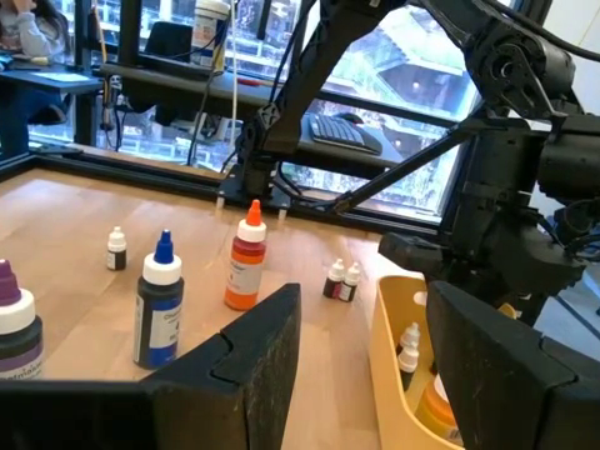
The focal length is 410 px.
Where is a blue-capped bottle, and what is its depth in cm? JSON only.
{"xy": [160, 306], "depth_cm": 31.2}
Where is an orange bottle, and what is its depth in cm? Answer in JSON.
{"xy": [246, 261], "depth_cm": 41.5}
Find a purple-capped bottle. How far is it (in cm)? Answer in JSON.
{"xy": [6, 330], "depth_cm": 22.9}
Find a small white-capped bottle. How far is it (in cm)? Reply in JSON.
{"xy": [115, 248], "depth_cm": 45.0}
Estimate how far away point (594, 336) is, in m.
2.234
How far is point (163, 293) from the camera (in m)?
0.310
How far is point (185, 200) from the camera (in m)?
0.691
